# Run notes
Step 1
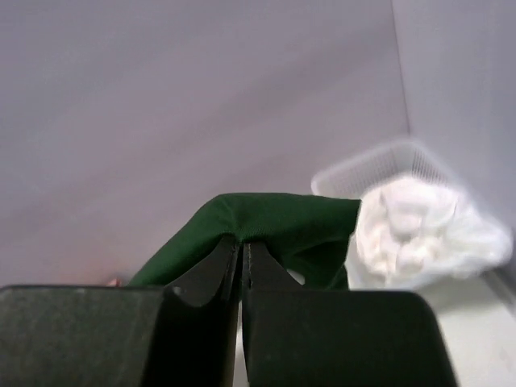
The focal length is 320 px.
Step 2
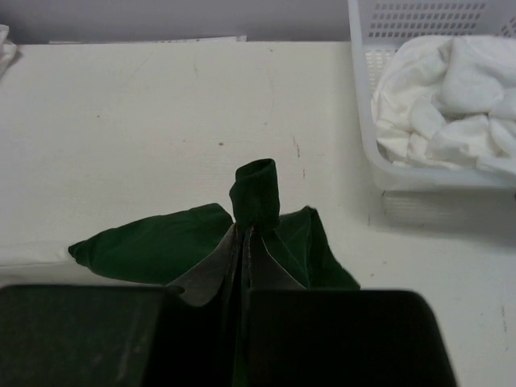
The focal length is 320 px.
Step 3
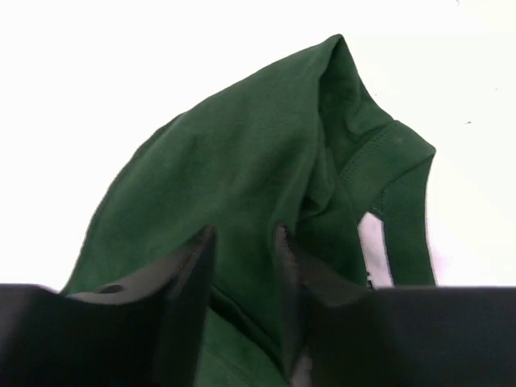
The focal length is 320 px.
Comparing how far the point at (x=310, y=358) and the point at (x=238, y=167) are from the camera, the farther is the point at (x=238, y=167).
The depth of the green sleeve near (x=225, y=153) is 6.2 in.
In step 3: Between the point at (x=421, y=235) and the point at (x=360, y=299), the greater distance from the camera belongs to the point at (x=421, y=235).
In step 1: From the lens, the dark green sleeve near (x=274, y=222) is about 5.2 in away.
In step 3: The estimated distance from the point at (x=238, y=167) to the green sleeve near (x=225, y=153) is 0.4 in.
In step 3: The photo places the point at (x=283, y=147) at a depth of 5.8 in.
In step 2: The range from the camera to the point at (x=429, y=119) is 15.4 in.
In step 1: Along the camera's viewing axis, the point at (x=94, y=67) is 21.6 in out.
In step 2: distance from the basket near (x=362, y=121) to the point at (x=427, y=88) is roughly 6.1 in
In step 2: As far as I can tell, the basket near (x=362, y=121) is 13.4 in from the camera.
